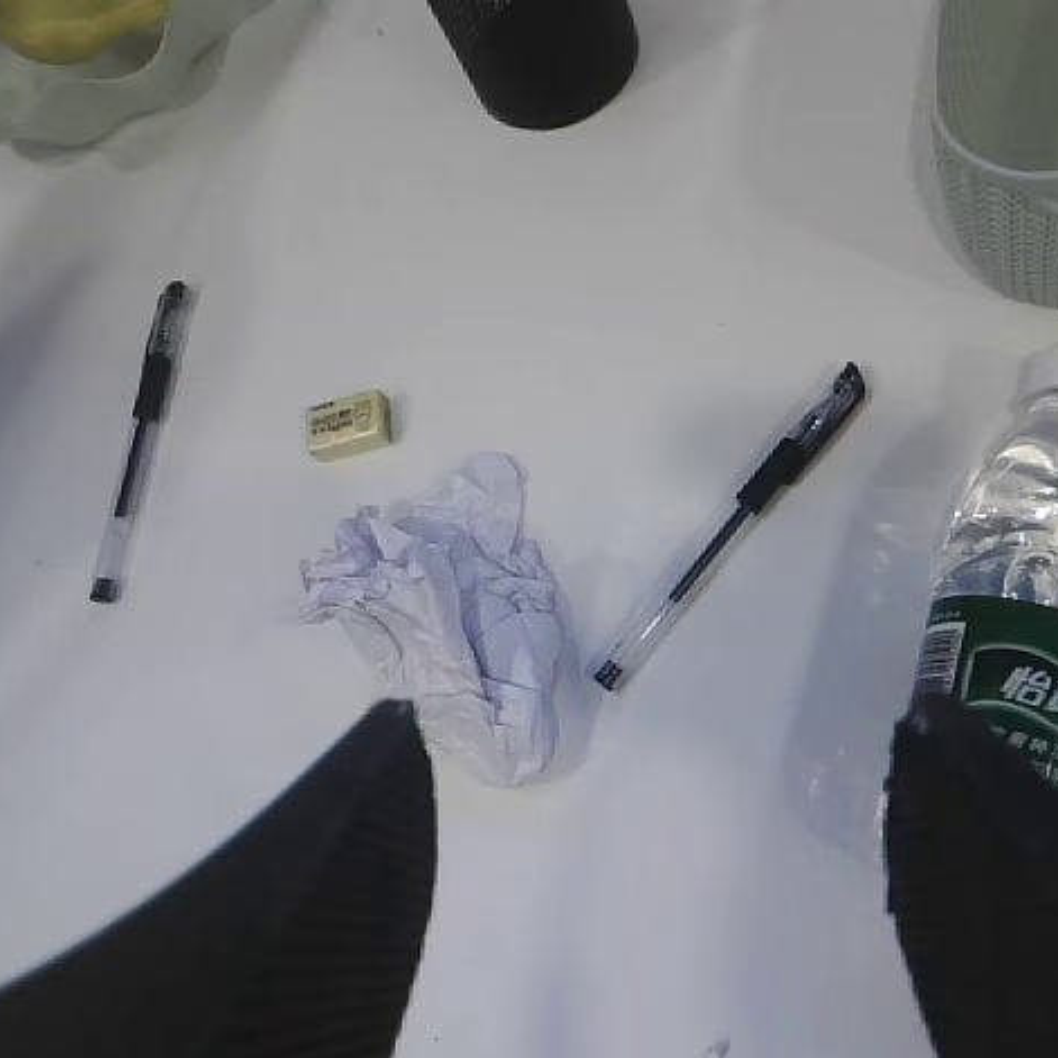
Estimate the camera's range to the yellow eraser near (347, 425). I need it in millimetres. Relative to the camera, the yellow eraser near (347, 425) sits at a depth of 451 mm.
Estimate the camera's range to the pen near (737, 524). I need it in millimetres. Relative to the camera, the pen near (737, 524) sits at a depth of 401 mm.
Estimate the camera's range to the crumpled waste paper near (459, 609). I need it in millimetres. Relative to the camera, the crumpled waste paper near (459, 609) sits at a depth of 363 mm.
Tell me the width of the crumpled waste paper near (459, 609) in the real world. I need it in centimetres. The crumpled waste paper near (459, 609) is roughly 7.3 cm across.
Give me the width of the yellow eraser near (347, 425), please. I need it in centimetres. Measured across, the yellow eraser near (347, 425) comes to 2.5 cm.
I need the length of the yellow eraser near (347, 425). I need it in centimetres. The overall length of the yellow eraser near (347, 425) works out to 3.5 cm.
